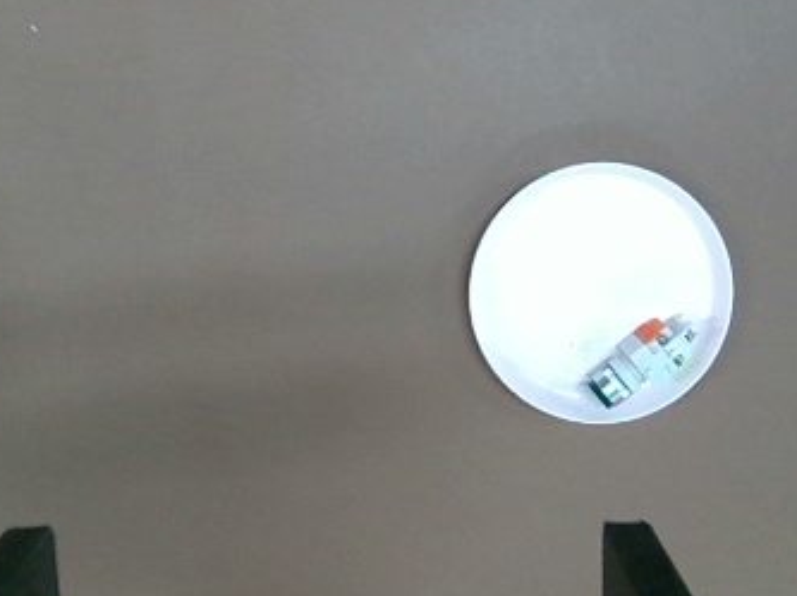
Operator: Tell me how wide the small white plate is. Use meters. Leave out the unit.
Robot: 0.184
